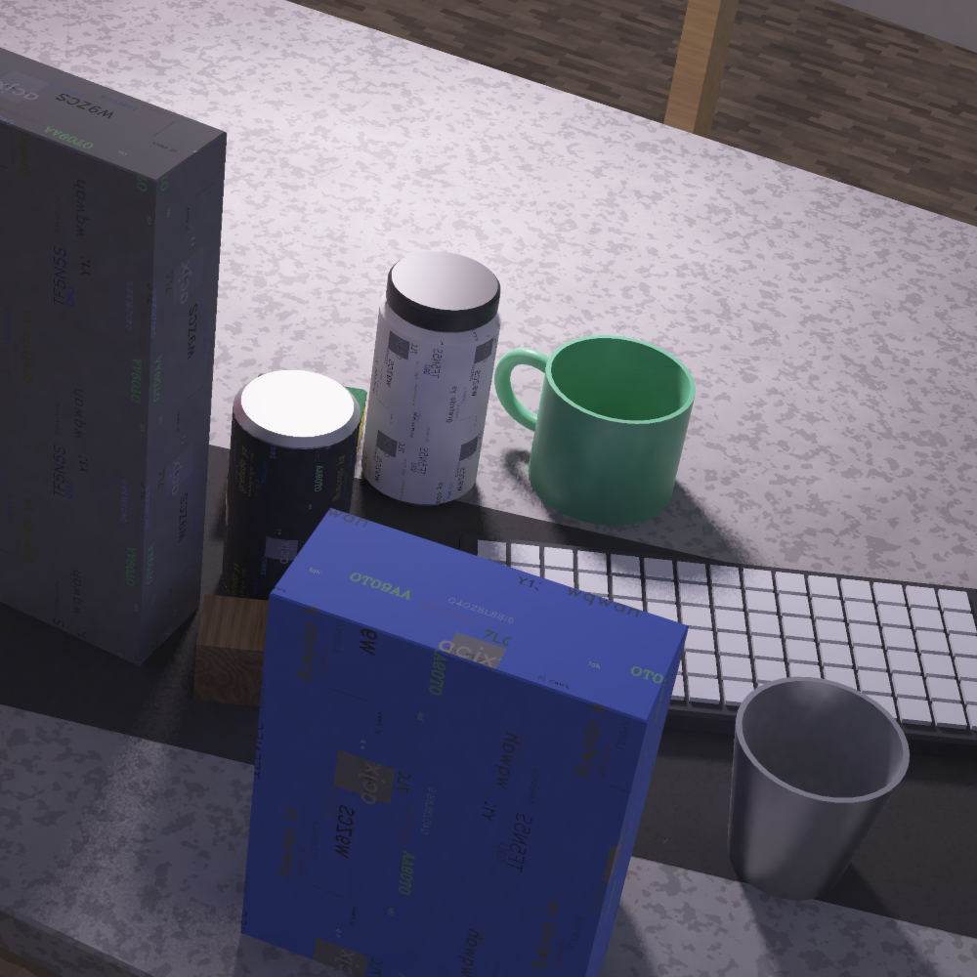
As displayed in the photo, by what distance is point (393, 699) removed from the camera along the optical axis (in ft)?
2.745

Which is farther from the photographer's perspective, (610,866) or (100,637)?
(100,637)

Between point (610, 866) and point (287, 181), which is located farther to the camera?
point (287, 181)

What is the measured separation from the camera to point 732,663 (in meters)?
1.118

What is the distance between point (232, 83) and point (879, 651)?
730 mm

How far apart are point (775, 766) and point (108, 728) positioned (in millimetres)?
334

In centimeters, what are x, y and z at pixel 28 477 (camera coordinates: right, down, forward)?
(-23.0, -0.6, 104.4)

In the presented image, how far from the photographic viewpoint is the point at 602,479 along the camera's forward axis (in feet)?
3.954

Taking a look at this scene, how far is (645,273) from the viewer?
1.454m

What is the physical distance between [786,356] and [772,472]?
5.27 inches

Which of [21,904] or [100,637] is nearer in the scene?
[21,904]

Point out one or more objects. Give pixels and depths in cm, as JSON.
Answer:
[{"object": "mug", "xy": [595, 447], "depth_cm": 119.3}, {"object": "cube", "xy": [231, 650], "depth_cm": 104.7}]

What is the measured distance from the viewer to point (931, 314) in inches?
57.51

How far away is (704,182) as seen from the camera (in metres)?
1.568

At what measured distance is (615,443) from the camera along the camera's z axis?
1.188 metres

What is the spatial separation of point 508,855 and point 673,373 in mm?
447

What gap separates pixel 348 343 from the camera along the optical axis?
4.395 ft

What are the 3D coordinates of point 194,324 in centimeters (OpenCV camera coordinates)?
(-14.0, -7.8, 99.1)
